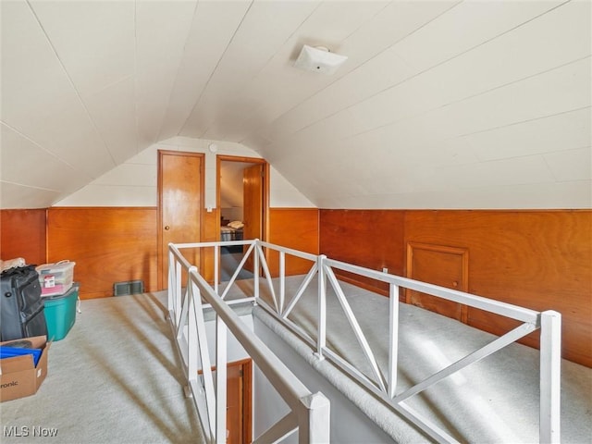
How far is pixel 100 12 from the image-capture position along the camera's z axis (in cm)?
102

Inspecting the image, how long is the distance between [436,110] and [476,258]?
157 cm

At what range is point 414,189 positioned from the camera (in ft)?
9.52

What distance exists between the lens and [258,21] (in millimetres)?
1504

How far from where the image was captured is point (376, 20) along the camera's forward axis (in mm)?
1480

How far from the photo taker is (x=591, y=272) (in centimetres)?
208

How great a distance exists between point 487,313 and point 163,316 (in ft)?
10.4

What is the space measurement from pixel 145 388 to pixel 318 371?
3.81 feet

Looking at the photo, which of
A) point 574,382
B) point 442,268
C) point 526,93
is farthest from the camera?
point 442,268

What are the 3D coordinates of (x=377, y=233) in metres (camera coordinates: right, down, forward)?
(1.06, 0.15, 3.79)

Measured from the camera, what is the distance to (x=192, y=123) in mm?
3264

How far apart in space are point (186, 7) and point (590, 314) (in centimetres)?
314

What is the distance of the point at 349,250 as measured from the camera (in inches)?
168

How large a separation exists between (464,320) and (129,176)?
416 centimetres

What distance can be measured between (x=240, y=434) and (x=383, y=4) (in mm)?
4333

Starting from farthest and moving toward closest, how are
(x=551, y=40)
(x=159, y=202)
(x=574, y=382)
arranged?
(x=159, y=202) → (x=574, y=382) → (x=551, y=40)

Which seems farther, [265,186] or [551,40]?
[265,186]

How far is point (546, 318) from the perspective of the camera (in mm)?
1041

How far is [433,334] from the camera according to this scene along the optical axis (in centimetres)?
260

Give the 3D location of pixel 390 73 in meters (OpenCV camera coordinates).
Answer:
(0.60, -0.95, 1.86)

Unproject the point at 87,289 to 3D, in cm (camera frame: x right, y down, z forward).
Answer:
(-254, 82, 355)

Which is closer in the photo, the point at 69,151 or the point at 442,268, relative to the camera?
the point at 69,151

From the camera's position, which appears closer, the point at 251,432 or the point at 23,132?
the point at 23,132
